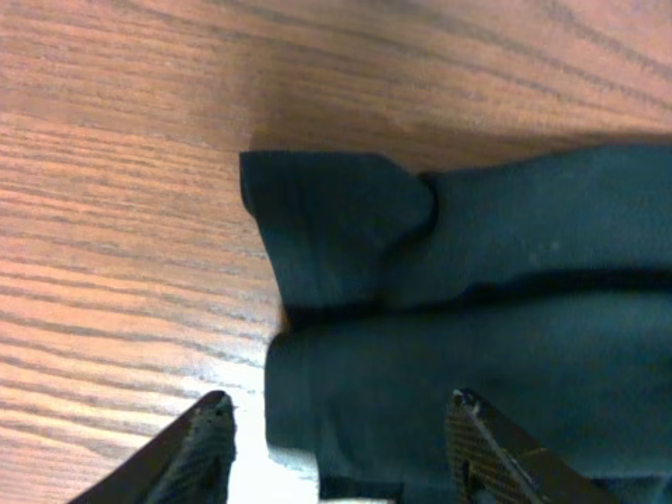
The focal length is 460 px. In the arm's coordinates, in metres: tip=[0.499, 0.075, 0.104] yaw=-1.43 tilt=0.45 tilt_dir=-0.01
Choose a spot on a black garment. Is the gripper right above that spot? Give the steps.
Black garment: pixel (560, 282)
Spot straight below the gripper: (322, 325)
Error right in the picture ≈ 0.109 m
Error up in the picture ≈ 0.020 m
Picture right, in the arm's axes = (cos(yaw), sin(yaw)) = (cos(-1.43), sin(-1.43)) = (0.140, -0.990)
Picture up, in the arm's axes = (-sin(yaw), cos(yaw)) = (0.990, 0.140)
Move = error right × picture right + error up × picture up = 0.109 × (0.140, -0.990) + 0.020 × (0.990, 0.140) = (0.035, -0.105) m
Goal = tip + move = (0.499, 0.075) + (0.035, -0.105) = (0.534, -0.030) m
Distance to move = √(0.035² + (-0.105)²) = 0.111 m
Lined up (within 0.02 m)? 0.111 ≥ 0.02, so no
